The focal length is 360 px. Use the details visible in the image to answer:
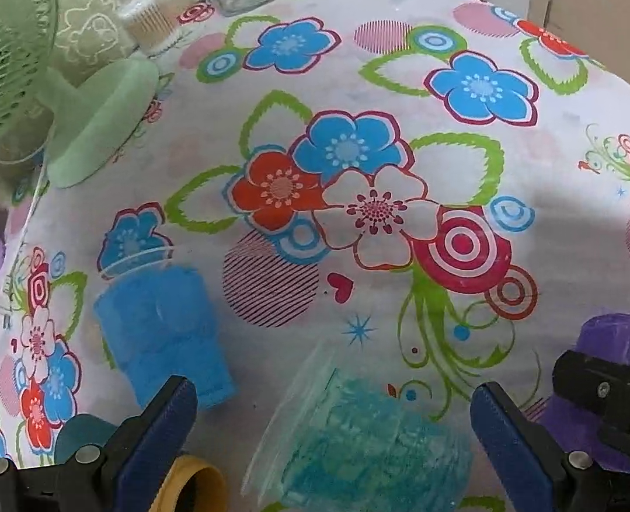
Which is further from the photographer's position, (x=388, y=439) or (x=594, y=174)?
(x=594, y=174)

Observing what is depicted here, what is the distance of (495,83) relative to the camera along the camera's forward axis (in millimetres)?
219

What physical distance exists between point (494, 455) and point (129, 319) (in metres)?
0.161

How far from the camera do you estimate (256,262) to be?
217mm

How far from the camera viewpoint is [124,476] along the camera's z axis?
0.207 feet

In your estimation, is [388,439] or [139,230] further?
[139,230]

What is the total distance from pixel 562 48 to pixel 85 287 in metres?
0.457

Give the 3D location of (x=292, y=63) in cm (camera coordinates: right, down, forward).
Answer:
(-2.0, -16.4, 27.4)

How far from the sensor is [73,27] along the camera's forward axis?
0.979 ft

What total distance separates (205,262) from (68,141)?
0.245 meters

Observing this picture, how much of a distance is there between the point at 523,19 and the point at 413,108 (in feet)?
0.574

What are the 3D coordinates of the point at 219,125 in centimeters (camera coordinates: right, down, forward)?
(-7.7, -10.5, 26.9)

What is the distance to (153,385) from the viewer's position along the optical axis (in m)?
0.152

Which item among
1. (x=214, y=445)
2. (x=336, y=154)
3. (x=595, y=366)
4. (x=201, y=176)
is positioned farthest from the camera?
(x=201, y=176)

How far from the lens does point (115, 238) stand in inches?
10.25

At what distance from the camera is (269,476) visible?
0.109m

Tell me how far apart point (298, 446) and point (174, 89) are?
1.089ft

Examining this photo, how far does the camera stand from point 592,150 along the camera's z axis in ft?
0.602

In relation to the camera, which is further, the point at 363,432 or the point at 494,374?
the point at 494,374

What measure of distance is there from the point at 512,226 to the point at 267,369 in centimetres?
16.2

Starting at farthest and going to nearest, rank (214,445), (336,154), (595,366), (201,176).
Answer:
1. (201,176)
2. (336,154)
3. (214,445)
4. (595,366)

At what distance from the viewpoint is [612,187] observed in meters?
0.172

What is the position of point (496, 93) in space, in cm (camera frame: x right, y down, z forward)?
(12.8, -12.0, 21.6)
